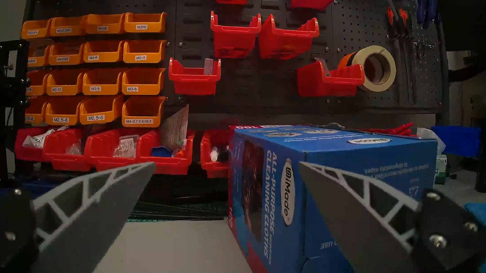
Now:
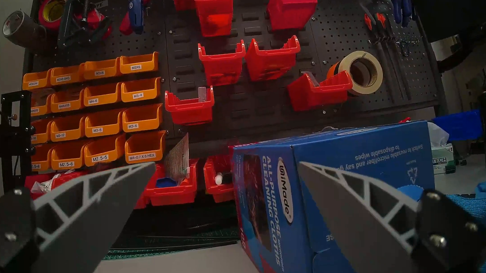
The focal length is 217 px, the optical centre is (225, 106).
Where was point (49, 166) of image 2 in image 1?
[42, 120]
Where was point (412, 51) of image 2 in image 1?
[427, 54]
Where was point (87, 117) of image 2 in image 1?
[85, 73]
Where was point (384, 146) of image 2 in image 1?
[393, 161]
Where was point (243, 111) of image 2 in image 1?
[246, 88]
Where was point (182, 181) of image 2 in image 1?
[177, 152]
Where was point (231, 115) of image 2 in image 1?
[234, 90]
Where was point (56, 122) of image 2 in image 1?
[53, 76]
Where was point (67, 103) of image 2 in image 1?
[66, 57]
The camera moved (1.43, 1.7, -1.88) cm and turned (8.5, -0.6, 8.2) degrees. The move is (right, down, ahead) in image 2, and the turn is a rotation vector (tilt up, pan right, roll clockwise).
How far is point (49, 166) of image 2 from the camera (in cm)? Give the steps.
Same point in image 1: (42, 120)
Lens distortion: too large to triangulate
Depth ≈ 49.7 cm
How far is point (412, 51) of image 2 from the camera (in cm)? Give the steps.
Same point in image 1: (427, 54)
Lens distortion: too large to triangulate
Depth ≈ 67.7 cm
